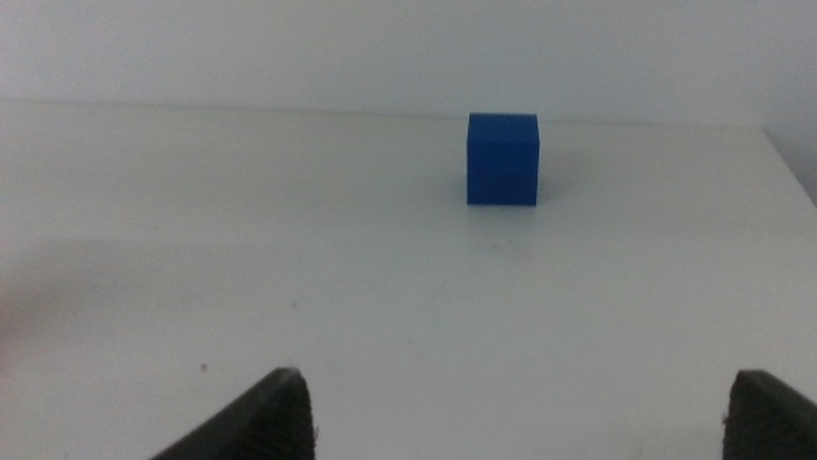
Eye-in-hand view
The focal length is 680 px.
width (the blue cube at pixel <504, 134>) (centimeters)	4.9
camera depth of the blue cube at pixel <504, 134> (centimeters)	47.7
